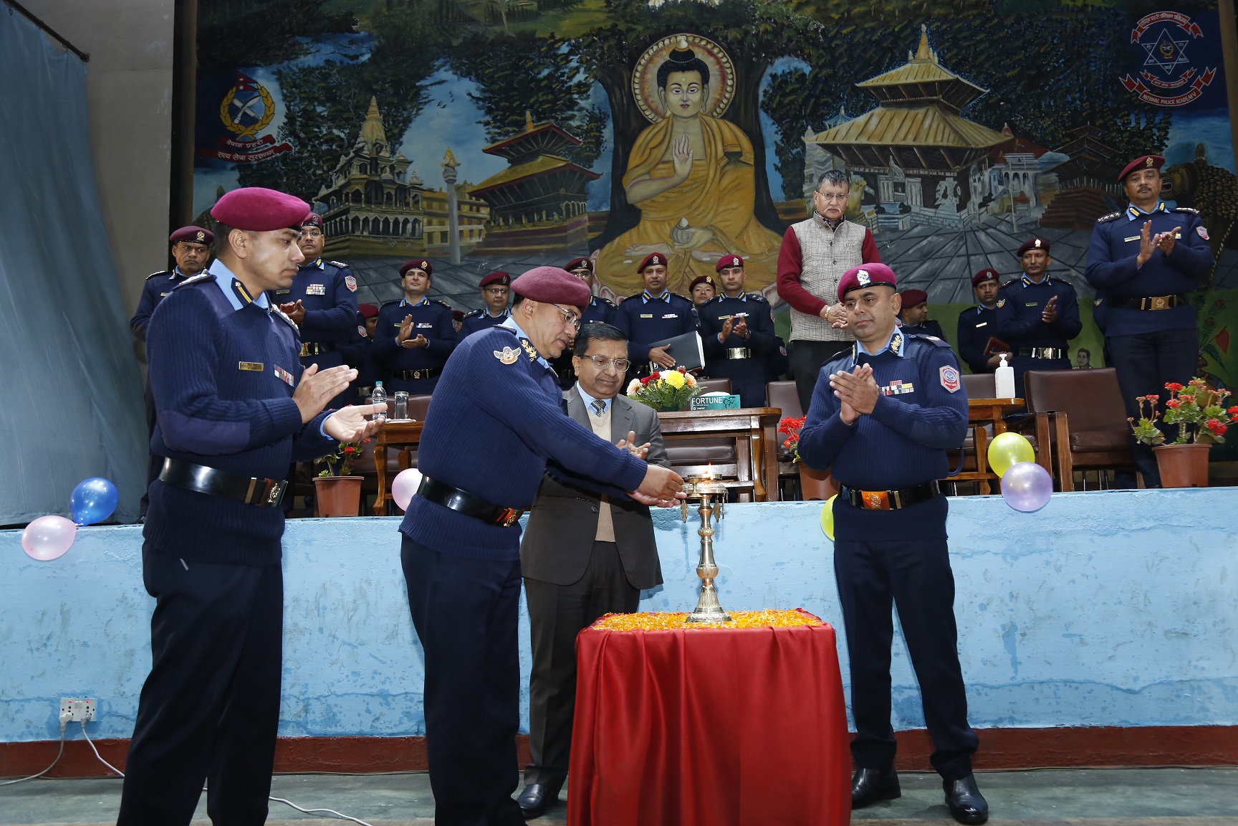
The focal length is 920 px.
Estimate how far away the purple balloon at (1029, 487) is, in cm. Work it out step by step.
Opposite edges: (1000, 486), (1052, 486)
Physical span ≈ 19.8 cm
Span in pixels = 1052 − 1000 = 52 px
Depth = focal length × physical span / span in pixels = 920 × 19.8 / 52 = 350.3 cm
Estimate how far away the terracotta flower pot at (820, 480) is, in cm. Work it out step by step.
Opposite edges: (800, 482), (839, 482)
Physical span ≈ 18.6 cm
Span in pixels = 839 − 800 = 39 px
Depth = focal length × physical span / span in pixels = 920 × 18.6 / 39 = 438.8 cm
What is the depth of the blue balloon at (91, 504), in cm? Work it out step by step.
Opposite edges: (69, 501), (118, 501)
Physical span ≈ 21.6 cm
Span in pixels = 118 − 69 = 49 px
Depth = focal length × physical span / span in pixels = 920 × 21.6 / 49 = 405.6 cm
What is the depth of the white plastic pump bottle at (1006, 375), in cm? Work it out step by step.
Opposite edges: (1003, 352), (1006, 398)
Physical span ≈ 24.2 cm
Span in pixels = √((1006 − 1003)² + (398 − 352)²) = 46 px
Depth = focal length × physical span / span in pixels = 920 × 24.2 / 46 = 484.0 cm
